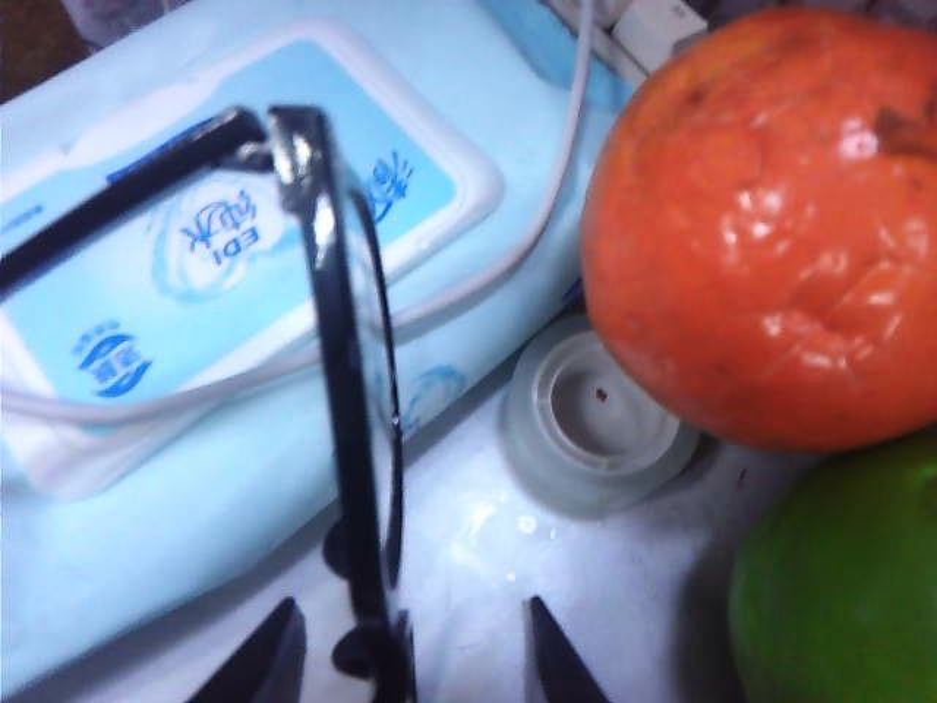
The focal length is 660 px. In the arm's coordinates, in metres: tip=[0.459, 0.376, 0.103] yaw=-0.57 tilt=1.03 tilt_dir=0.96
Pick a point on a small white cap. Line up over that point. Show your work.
Small white cap: pixel (593, 425)
Where the gripper would land: (414, 608)
Error right in the picture ≈ 0.040 m
Error up in the picture ≈ 0.048 m
Picture right, in the arm's axes = (cos(yaw), sin(yaw)) = (cos(-0.57), sin(-0.57)) = (0.842, -0.540)
Picture up, in the arm's axes = (-sin(yaw), cos(yaw)) = (0.540, 0.842)
Move = error right × picture right + error up × picture up = 0.040 × (0.842, -0.540) + 0.048 × (0.540, 0.842) = (0.060, 0.019) m
Target = tip + move = (0.459, 0.376) + (0.060, 0.019) = (0.519, 0.395) m
Distance to move = √(0.060² + 0.019²) = 0.063 m
Lined up before moving (within 0.02 m)? 0.063 ≥ 0.02, so no
